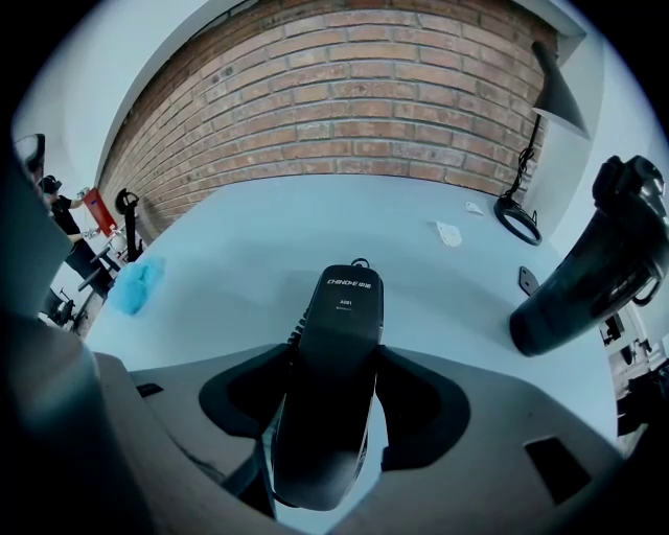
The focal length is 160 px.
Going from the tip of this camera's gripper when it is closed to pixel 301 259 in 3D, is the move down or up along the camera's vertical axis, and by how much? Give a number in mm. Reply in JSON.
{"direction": "up", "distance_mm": 65}

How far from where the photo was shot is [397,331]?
149mm

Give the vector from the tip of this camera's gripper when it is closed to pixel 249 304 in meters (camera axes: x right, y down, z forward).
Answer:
(-0.098, -0.007, 0.076)

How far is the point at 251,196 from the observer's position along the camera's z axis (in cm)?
43.4

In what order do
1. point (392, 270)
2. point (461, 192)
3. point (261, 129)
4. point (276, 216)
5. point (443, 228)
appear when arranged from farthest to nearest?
point (261, 129) > point (461, 192) > point (276, 216) > point (443, 228) > point (392, 270)

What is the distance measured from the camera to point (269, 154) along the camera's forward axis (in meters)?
0.485

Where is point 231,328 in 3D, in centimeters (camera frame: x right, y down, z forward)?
(-12.0, 7.2, 16.2)

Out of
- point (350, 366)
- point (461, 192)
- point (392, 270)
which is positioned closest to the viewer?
point (350, 366)

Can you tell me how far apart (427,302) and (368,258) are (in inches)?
3.77

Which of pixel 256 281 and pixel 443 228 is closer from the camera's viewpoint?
pixel 256 281

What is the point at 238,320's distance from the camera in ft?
0.554

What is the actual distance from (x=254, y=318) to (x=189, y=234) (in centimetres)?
35.9

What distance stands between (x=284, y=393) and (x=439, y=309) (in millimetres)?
173

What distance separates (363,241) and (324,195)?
203mm

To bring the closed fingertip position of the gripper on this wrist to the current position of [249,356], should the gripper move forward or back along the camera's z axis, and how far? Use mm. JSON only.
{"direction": "back", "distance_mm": 38}

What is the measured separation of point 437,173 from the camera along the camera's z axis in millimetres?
415

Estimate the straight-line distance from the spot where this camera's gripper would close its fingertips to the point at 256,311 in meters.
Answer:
0.109

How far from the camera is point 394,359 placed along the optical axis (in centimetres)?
6.9

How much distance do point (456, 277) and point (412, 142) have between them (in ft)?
1.428

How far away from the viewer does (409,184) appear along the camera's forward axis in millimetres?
410

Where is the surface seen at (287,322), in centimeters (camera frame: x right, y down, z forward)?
(-4.9, 6.0, 16.5)

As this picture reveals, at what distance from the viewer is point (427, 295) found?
17.3cm

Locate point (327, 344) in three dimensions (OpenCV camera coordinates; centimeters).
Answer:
(-0.3, 4.6, 9.0)

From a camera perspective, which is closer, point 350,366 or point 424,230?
point 350,366

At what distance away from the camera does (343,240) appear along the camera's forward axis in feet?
0.816

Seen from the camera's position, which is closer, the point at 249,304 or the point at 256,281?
the point at 249,304

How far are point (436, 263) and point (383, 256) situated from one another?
7.9cm
